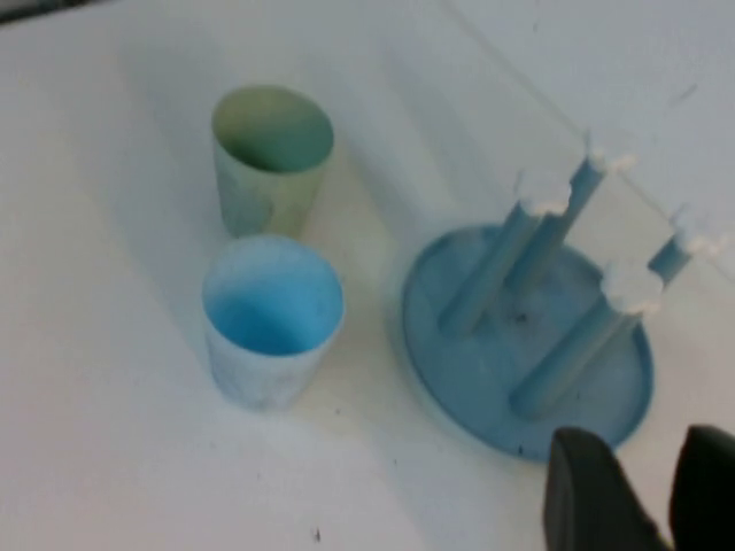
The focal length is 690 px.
Range to the spot at pixel 567,504? Reply in plain English. -> Looks like 9.6 cm.
Let me check the distance from the spot at pixel 92,98 to the spot at pixel 124,449. Reply in plain English. -> About 27.8 cm apart.
I want the one farther from the camera, the spot at pixel 456,30 or the spot at pixel 124,449. Reply in plain English. -> The spot at pixel 456,30 is further away.
From the camera, how far is the spot at pixel 72,432? Reply in plain English. -> Close to 38.2 cm.
Which one is more in the foreground, the spot at pixel 660,59 or the spot at pixel 36,449? Reply in plain English. -> The spot at pixel 36,449 is in front.
please estimate depth for the spot at pixel 92,98
Reply in plain English. -> It's about 52.2 cm away.
Measure the straight-line distance from the spot at pixel 72,432 to the spot at pixel 660,59. Reply in plain English. -> My estimate is 51.1 cm.
